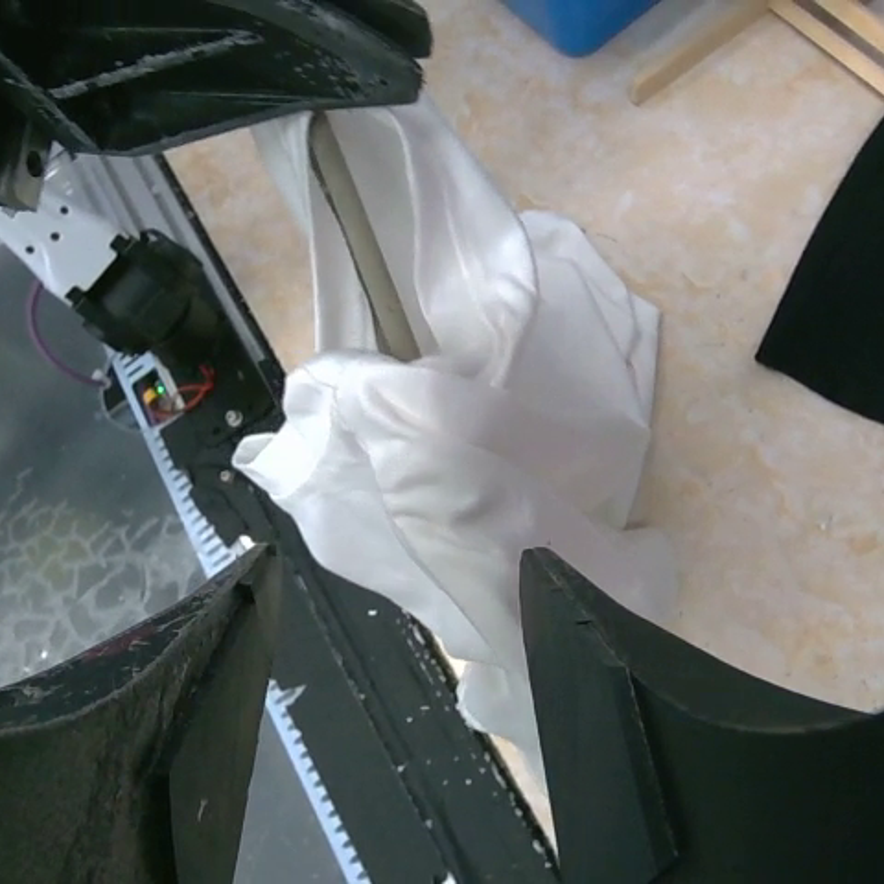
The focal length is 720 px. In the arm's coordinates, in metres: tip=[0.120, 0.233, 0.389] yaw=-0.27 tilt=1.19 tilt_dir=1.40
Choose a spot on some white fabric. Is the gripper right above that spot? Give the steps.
White fabric: at (417, 474)
Where the gripper would land: (415, 554)
Error right in the picture ≈ 0.003 m
Error up in the picture ≈ 0.016 m
Picture right, in the arm's axes = (cos(yaw), sin(yaw)) = (cos(-0.27), sin(-0.27)) = (0.964, -0.267)
Picture up, in the arm's axes = (-sin(yaw), cos(yaw)) = (0.267, 0.964)
Move = error right * picture right + error up * picture up = 0.003 * (0.964, -0.267) + 0.016 * (0.267, 0.964) = (0.007, 0.015) m
Goal = tip + move = (0.120, 0.233) + (0.007, 0.015) = (0.127, 0.248) m
Length of the move = sqrt(0.007^2 + 0.015^2) = 0.017 m
Lined up (within 0.02 m)? 0.017 < 0.02, so yes
